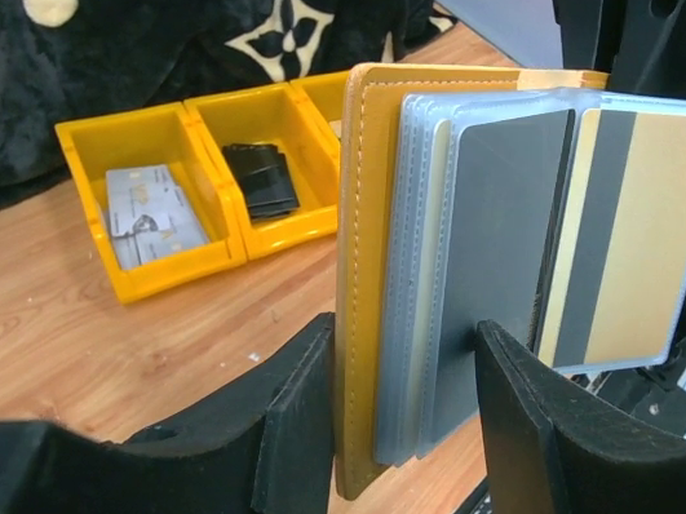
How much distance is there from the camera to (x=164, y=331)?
53.8cm

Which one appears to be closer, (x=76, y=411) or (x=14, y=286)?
(x=76, y=411)

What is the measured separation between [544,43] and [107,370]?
0.81m

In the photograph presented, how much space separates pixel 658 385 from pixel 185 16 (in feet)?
2.03

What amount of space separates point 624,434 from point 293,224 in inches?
20.34

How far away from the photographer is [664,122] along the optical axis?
0.16 metres

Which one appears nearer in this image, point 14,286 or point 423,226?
point 423,226

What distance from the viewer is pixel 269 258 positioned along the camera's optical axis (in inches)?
23.55

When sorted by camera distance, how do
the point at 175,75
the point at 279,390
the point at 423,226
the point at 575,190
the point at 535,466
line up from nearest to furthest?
the point at 535,466, the point at 279,390, the point at 423,226, the point at 575,190, the point at 175,75

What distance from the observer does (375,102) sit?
0.11 m

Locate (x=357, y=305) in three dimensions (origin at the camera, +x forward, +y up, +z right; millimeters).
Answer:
(125, -11, 4)

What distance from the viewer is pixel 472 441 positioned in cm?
51.6

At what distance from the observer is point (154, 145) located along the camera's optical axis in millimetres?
615

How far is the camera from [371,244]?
122mm

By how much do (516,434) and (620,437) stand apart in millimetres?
15

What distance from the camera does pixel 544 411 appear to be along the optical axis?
0.08m

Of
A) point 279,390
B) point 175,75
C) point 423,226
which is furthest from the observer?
point 175,75

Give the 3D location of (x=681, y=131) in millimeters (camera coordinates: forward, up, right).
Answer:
(160, 39, 104)

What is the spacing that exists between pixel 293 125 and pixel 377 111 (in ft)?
1.78

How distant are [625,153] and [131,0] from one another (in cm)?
50.7

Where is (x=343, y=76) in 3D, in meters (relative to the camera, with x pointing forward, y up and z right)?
(0.667, 0.215, 0.002)

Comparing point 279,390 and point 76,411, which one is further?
point 76,411

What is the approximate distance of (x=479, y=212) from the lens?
128 mm
